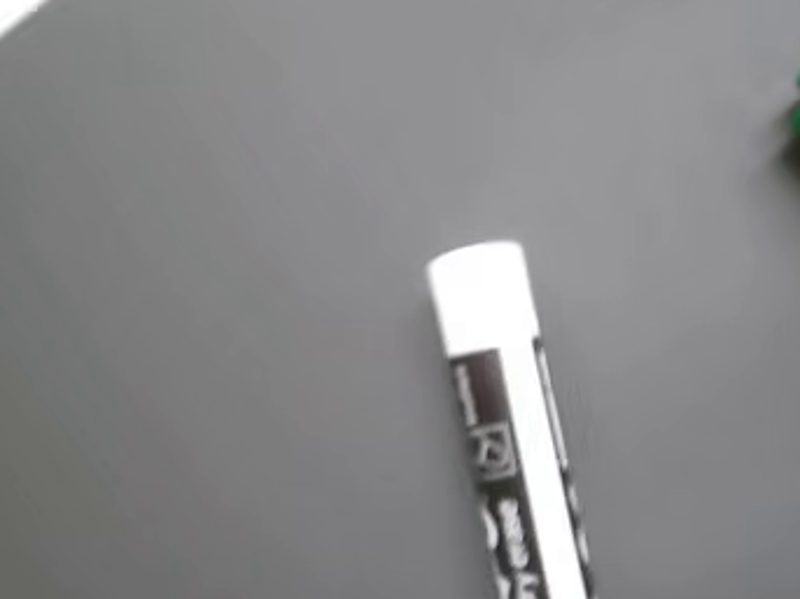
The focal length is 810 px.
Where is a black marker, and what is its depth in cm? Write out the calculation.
Position in the image: (523, 502)
Edges: (494, 572), (585, 552)
Size in the image = sqrt((585 - 494)^2 + (572 - 552)^2) = 93 px
True size ≈ 1.7 cm
Distance from the camera = focal length * true size / size in the image = 810 * 1.7 / 93 = 14.8 cm
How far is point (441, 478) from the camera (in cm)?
16.8
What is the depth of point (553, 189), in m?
0.164
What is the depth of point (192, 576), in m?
0.186
